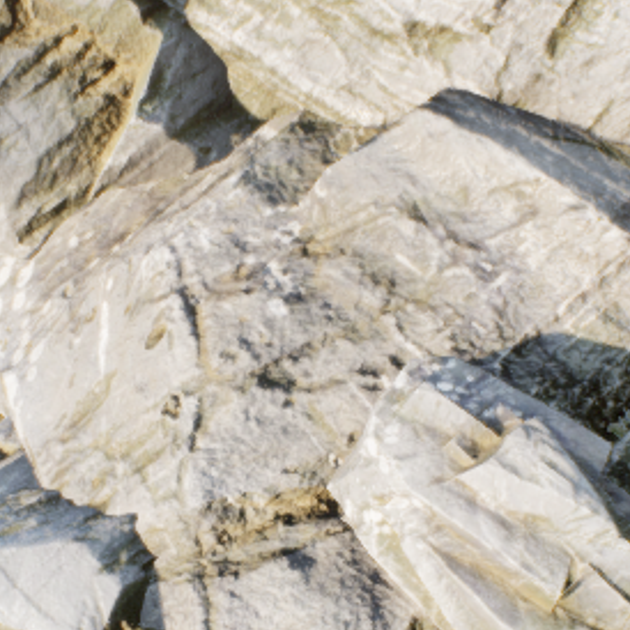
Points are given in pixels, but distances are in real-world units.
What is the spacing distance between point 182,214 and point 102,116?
3514 mm

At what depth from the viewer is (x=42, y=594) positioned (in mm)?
8749

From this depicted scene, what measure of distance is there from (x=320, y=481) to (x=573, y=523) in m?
3.28

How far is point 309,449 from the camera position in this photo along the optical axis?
9701 mm

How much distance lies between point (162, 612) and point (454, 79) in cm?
941

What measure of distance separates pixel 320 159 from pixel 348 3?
7.88 ft

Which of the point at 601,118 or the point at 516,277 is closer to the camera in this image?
the point at 516,277

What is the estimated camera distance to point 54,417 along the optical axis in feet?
39.3

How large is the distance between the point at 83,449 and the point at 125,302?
2693 mm

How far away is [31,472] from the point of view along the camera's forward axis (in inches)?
465

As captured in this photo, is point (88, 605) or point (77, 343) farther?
point (77, 343)

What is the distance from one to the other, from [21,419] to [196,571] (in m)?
5.25

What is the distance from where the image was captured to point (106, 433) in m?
11.1

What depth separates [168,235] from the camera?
42.0 ft

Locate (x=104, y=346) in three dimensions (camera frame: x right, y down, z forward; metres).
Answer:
(-3.58, 0.58, 12.20)

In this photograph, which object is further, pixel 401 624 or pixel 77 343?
pixel 77 343

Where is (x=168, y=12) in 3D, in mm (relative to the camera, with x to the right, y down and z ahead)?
(-2802, -5436, 14622)

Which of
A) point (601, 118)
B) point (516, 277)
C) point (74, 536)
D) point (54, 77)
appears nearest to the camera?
point (74, 536)

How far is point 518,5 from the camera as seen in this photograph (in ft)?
40.6

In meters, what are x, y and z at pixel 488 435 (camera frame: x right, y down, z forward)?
(1.82, 1.34, 7.95)

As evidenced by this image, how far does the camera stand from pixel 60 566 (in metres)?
8.97

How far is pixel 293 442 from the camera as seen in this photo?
32.2ft

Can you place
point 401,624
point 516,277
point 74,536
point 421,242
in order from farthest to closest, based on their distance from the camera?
1. point 421,242
2. point 516,277
3. point 74,536
4. point 401,624
